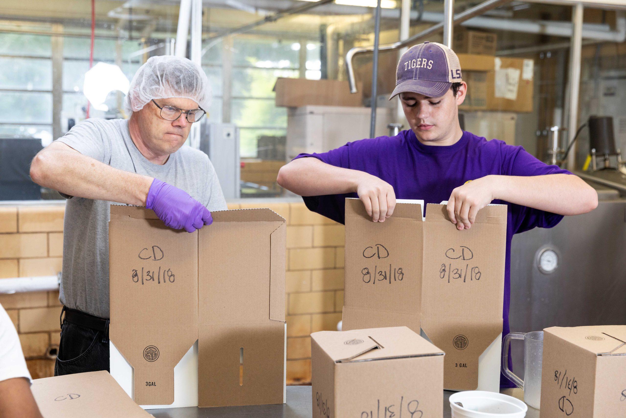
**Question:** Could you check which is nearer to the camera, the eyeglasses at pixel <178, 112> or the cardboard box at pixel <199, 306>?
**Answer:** The cardboard box

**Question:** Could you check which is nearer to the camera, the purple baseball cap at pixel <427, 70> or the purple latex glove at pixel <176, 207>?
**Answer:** The purple latex glove

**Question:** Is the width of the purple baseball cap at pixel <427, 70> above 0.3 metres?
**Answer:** Nope

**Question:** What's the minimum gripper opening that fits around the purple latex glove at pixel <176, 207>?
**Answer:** Around 8.8 centimetres

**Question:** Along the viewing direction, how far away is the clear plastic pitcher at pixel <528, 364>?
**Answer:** Around 191.1 centimetres

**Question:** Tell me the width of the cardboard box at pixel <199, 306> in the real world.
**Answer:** Around 43.1 centimetres

